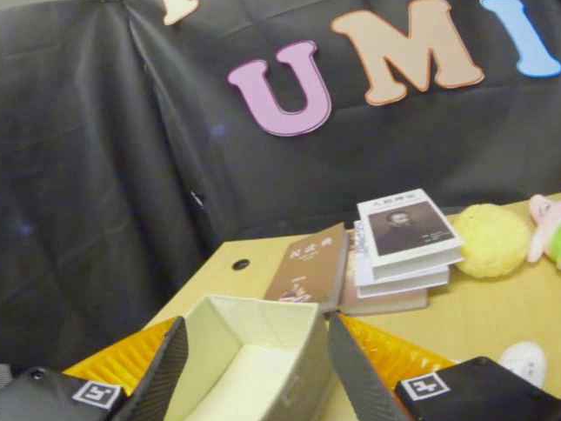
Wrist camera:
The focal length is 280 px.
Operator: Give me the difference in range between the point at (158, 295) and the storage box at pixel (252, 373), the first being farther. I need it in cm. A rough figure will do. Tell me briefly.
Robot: Looks like 50 centimeters.
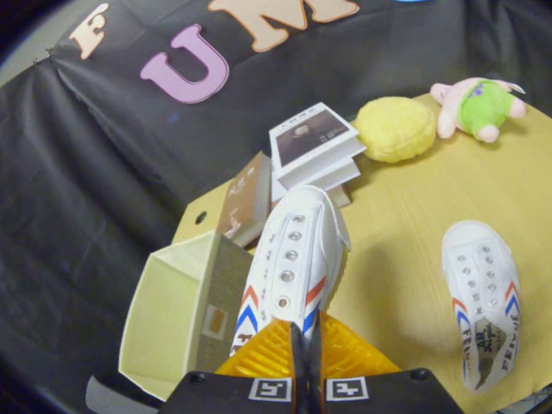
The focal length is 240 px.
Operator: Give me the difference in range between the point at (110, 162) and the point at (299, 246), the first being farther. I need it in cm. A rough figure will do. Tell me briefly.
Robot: Looks like 71 centimeters.
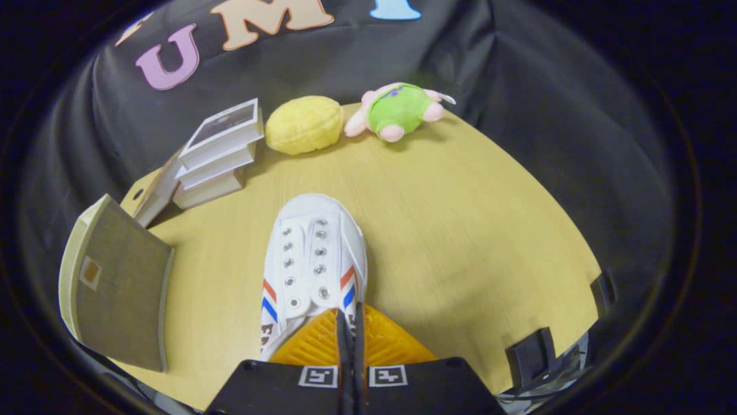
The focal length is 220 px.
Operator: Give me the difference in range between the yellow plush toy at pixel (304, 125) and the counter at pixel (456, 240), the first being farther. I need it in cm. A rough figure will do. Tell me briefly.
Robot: Looks like 11 centimeters.
